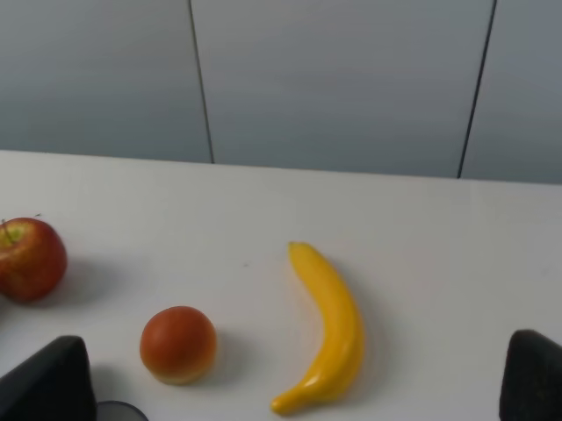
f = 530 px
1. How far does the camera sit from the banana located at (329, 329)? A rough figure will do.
48 cm.
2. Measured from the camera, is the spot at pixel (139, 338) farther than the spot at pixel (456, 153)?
Nope.
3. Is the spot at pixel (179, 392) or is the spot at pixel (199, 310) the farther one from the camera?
The spot at pixel (199, 310).
